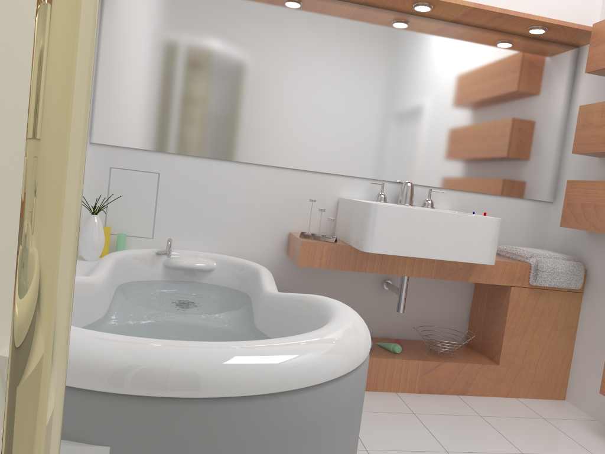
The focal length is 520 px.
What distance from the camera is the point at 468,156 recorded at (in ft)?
9.58

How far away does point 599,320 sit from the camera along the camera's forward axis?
8.57ft

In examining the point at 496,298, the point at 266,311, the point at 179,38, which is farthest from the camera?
the point at 496,298

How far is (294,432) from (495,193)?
2.34 metres

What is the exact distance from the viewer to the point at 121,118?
2.57m

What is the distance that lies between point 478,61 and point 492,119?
1.07 feet

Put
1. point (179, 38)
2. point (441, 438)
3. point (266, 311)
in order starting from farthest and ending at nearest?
1. point (179, 38)
2. point (441, 438)
3. point (266, 311)

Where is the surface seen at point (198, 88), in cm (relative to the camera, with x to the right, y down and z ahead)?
(-52, -69, 262)

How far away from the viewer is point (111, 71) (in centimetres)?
254

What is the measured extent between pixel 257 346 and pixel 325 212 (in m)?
1.85

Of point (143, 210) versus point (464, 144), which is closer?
point (143, 210)

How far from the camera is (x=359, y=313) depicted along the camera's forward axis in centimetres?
291

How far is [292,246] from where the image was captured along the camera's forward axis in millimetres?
2648

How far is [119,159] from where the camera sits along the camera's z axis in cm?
259

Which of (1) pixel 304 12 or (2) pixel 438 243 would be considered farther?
(1) pixel 304 12

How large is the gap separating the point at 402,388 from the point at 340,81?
1.60 metres

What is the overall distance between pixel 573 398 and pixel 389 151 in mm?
1613

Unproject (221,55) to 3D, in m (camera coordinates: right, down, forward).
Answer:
(-0.41, -0.86, 2.62)

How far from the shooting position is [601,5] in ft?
9.29

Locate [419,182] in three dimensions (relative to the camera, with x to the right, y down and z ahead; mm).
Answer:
(645, -245, 2883)

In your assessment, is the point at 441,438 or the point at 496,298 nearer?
the point at 441,438

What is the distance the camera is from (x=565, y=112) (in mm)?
3000

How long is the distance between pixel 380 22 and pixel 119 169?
5.07 feet
